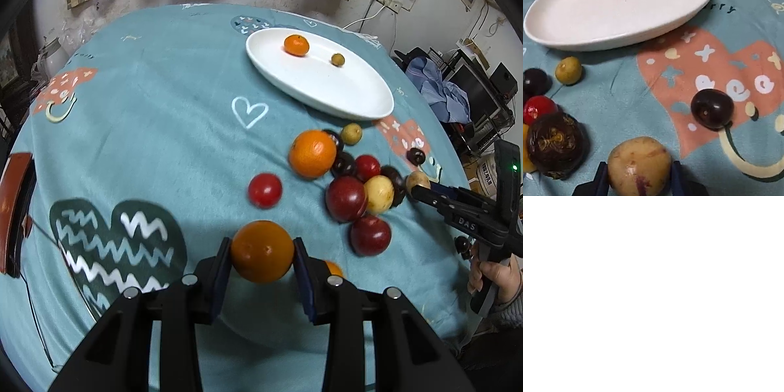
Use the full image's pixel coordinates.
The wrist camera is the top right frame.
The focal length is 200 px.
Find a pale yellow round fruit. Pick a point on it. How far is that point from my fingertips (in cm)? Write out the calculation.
Where the fingertips would meet: at (642, 171), depth: about 12.9 cm
Pale yellow round fruit: at (639, 173), depth: about 10.8 cm
Ahead = object depth - fingertip depth = 10.8 - 12.9 = -2.1 cm
Right of the fingertips: about -0.2 cm
Down from the fingertips: about -0.5 cm
Total distance = sqrt(ahead^2 + right^2 + down^2) = sqrt((-2.1)^2 + (-0.2)^2 + (-0.5)^2) = 2.2 cm
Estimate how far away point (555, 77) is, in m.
0.19
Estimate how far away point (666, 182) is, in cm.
11.6
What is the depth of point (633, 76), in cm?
17.3
